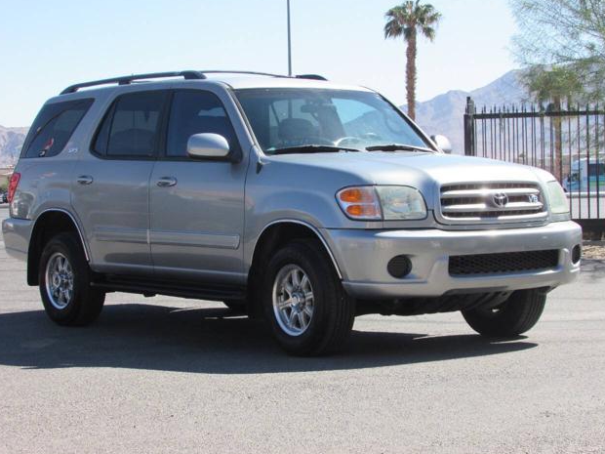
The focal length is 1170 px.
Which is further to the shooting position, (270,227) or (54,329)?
(54,329)

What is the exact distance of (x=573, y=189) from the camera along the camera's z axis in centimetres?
6309

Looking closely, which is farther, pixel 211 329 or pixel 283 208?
pixel 211 329

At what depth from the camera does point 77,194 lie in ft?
33.1

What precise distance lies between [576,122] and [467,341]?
495 inches

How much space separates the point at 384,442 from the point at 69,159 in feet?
18.1

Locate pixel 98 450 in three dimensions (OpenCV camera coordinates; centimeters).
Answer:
(-100, 110, 572)

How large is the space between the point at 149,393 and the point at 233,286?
1741mm

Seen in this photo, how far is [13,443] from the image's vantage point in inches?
236

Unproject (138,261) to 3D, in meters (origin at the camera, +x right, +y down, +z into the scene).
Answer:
(-1.34, 0.28, 9.53)

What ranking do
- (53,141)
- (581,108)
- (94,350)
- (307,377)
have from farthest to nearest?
(581,108)
(53,141)
(94,350)
(307,377)

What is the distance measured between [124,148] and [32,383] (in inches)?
108

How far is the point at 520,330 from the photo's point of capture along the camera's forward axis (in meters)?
9.06

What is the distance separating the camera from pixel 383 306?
8023 mm

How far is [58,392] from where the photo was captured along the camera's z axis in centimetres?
725

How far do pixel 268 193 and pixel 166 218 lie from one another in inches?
47.7

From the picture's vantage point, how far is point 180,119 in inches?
368

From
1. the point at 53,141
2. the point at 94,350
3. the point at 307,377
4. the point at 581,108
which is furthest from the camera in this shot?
the point at 581,108

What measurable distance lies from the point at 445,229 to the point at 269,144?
1.60 meters

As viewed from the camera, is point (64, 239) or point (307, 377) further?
point (64, 239)

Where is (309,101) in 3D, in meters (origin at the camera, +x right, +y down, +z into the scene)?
(0.06, -0.99, 9.18)

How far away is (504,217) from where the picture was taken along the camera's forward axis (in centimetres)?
805

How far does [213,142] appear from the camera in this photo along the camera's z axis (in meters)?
8.55
